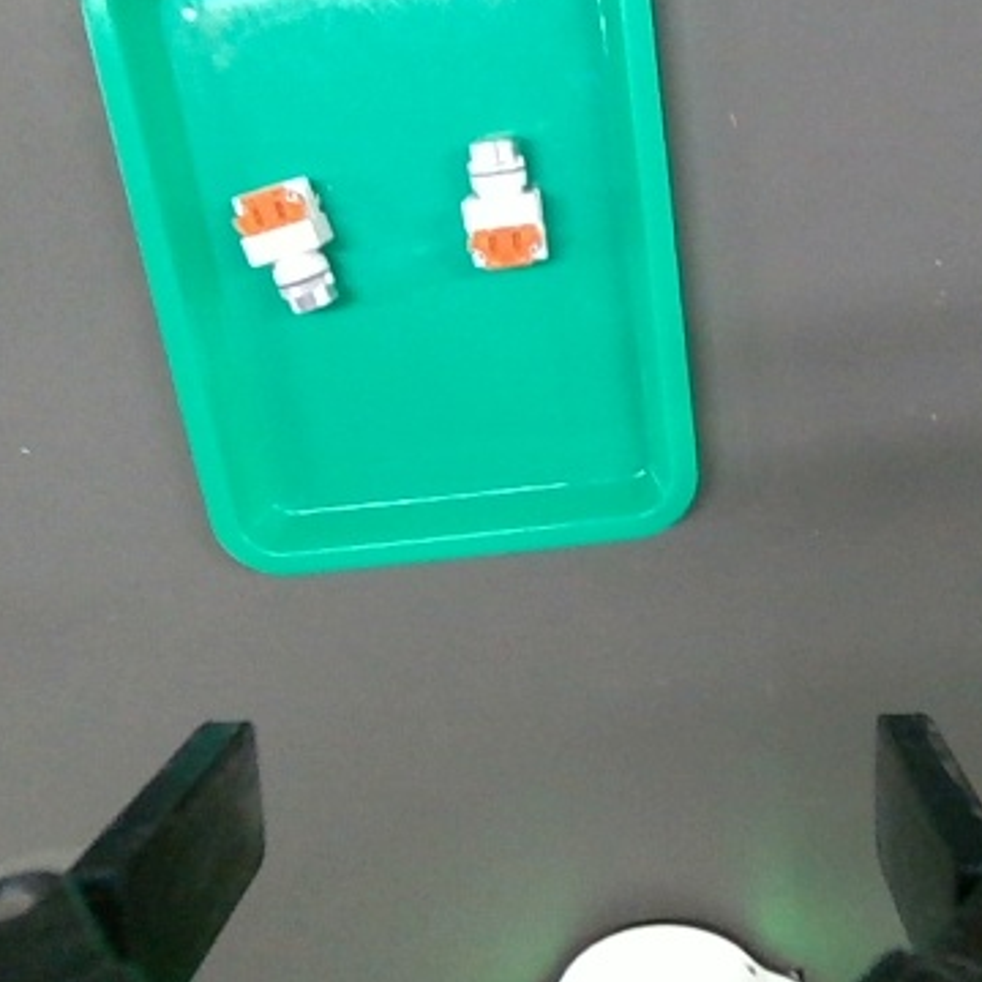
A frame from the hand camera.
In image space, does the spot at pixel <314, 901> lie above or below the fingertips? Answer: below
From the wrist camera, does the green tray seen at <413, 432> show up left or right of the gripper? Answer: left
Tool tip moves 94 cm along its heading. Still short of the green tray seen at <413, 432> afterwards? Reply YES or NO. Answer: NO
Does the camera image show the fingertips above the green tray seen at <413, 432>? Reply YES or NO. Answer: NO
